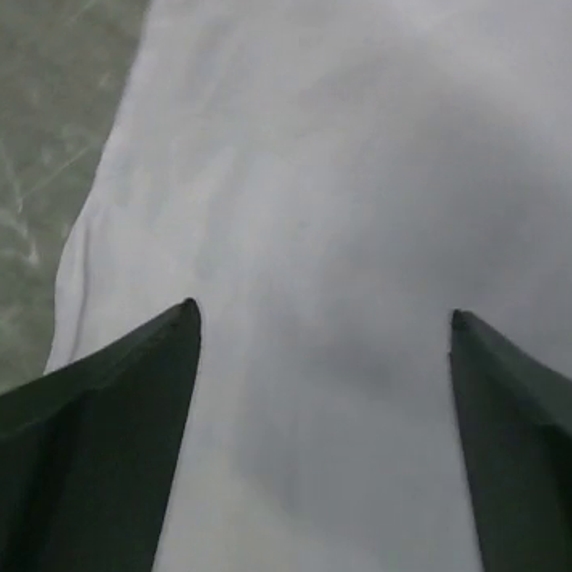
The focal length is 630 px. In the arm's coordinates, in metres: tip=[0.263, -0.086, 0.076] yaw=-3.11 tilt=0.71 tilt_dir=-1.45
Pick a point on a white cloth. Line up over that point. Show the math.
White cloth: at (540, 93)
Going straight down, the gripper lands at: (345, 267)
Offset right in the image ≈ 0.060 m
Offset up in the image ≈ 0.057 m
Image right, in the arm's axes = (cos(yaw), sin(yaw)) = (cos(-3.11), sin(-3.11)) = (-1.000, -0.032)
Image up, in the arm's axes = (-sin(yaw), cos(yaw)) = (0.032, -1.000)
Move = offset right * image right + offset up * image up = 0.060 * (-1.000, -0.032) + 0.057 * (0.032, -1.000) = (-0.058, -0.059) m
Target = tip + move = (0.263, -0.086) + (-0.058, -0.059) = (0.205, -0.145) m
Length of the move = sqrt((-0.058)^2 + (-0.059)^2) = 0.083 m
Already lined up (within 0.02 m)? 0.083 >= 0.02, so no
